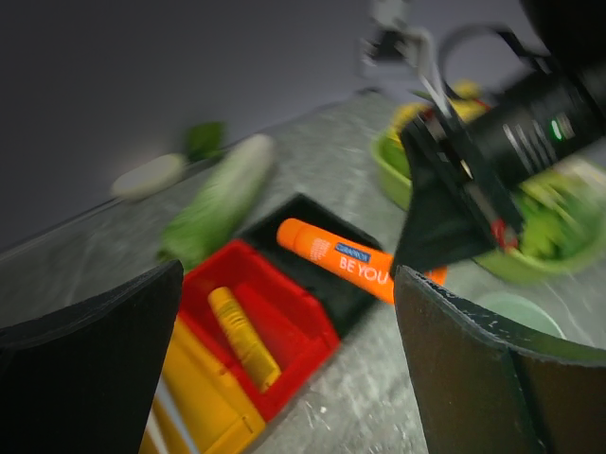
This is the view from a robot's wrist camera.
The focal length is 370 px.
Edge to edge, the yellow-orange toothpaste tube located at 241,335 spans 0.032 metres.
